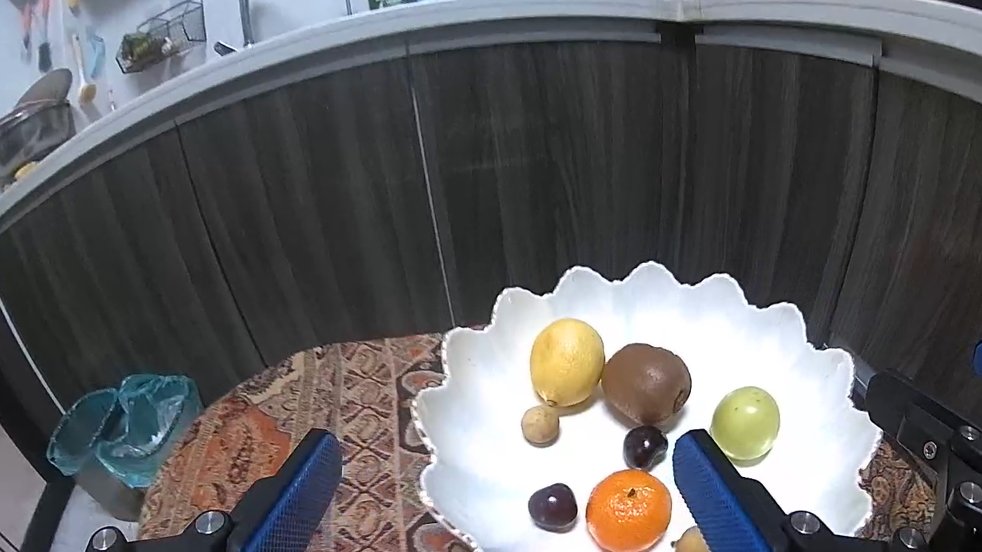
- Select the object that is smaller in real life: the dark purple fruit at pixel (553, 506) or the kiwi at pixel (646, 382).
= dark purple fruit
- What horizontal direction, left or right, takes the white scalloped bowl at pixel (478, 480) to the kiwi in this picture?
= right
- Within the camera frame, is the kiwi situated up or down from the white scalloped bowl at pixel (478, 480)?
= up
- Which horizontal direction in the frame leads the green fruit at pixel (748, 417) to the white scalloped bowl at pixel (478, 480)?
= left
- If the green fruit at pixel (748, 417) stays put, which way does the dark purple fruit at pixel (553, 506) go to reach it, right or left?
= right
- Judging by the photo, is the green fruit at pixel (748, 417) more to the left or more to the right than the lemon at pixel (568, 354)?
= right
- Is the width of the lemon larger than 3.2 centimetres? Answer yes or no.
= yes
